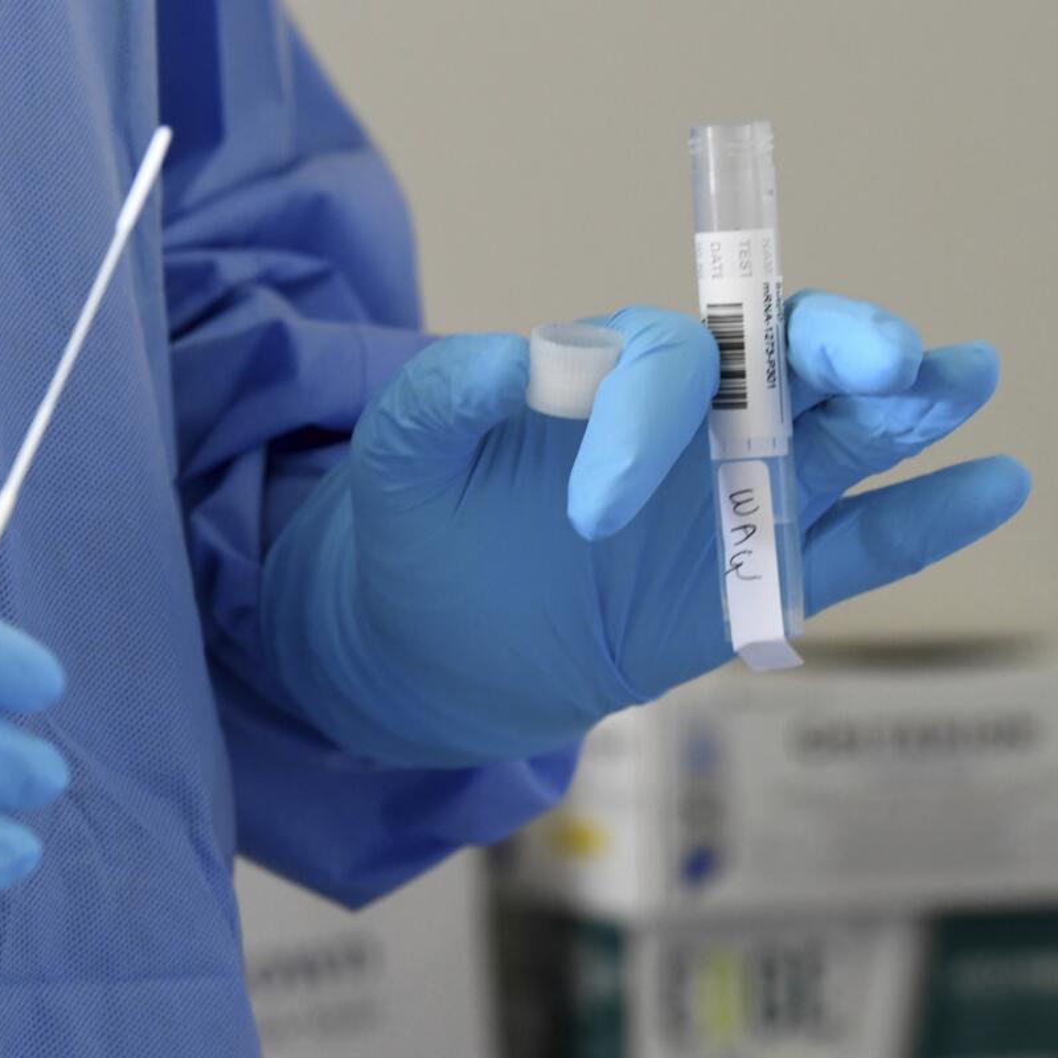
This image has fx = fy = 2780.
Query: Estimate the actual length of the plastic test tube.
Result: 10.9 centimetres
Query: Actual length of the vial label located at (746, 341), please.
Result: 4.5 centimetres
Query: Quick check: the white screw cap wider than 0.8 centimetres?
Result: yes
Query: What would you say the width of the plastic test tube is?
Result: 1.5 centimetres
